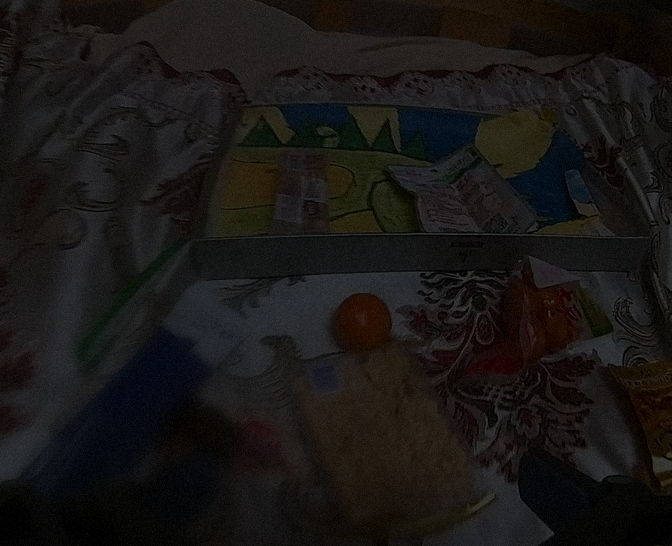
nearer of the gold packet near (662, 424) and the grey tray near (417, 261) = gold packet
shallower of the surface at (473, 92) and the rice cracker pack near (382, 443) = rice cracker pack near (382, 443)
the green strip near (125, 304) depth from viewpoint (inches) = 10.5
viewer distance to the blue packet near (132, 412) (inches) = 8.0
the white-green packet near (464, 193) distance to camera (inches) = 15.8
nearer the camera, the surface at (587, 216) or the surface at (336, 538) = surface at (336, 538)
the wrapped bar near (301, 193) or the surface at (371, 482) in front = surface at (371, 482)
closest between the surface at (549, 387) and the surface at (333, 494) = surface at (333, 494)
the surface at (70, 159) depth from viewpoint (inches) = 13.8
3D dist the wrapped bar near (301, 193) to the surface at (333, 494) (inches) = 8.7
